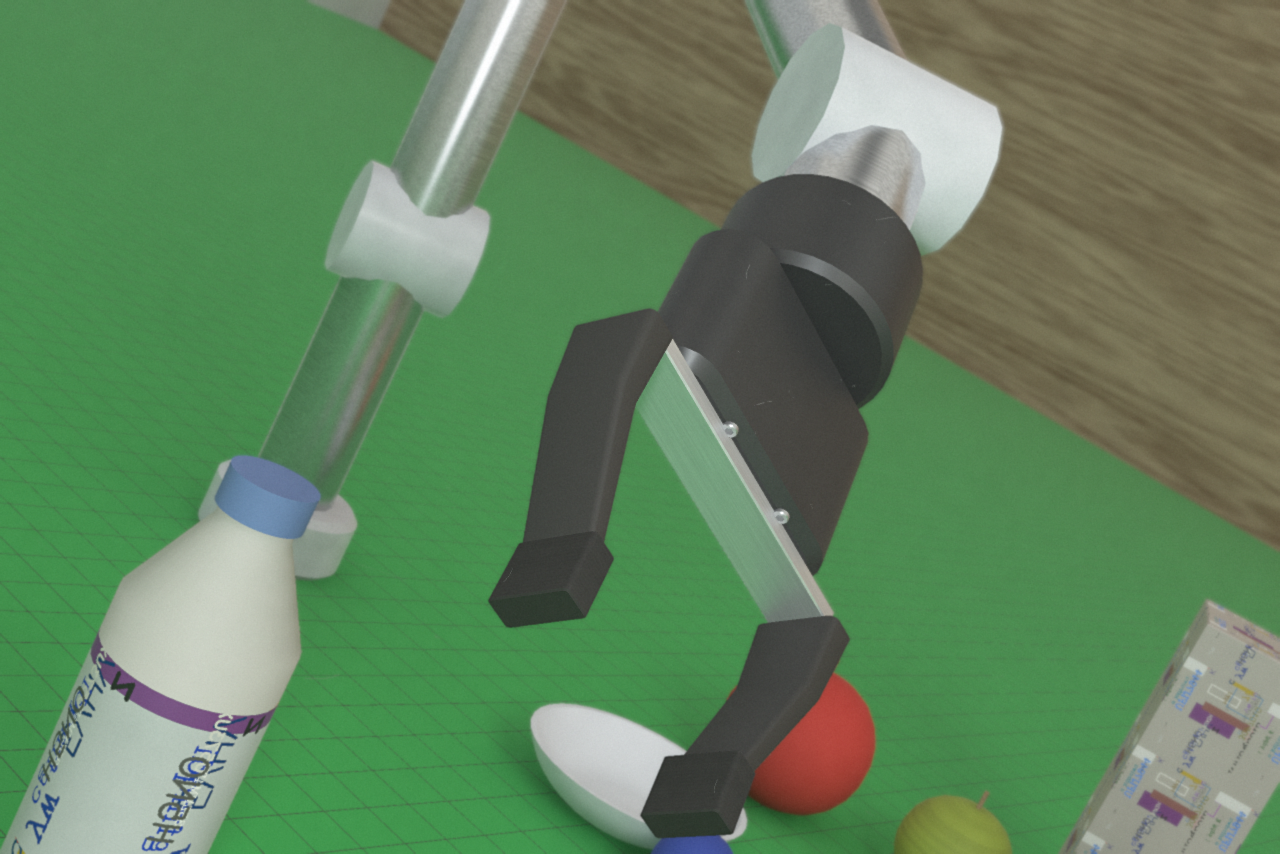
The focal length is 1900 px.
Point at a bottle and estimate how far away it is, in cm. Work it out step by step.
Pixel: (177, 682)
Opposite edges: (95, 639), (271, 718)
Span in the image = sqrt((271 - 95)^2 + (718 - 639)^2) = 193 px
Actual span: about 6.0 cm
Depth = focal length * actual span / span in the image = 1900 * 6.0 / 193 = 59.1 cm
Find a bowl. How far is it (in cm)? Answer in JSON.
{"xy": [604, 767], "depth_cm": 94.2}
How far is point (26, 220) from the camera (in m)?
1.42
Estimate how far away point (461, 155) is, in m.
0.96
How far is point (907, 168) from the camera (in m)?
0.64
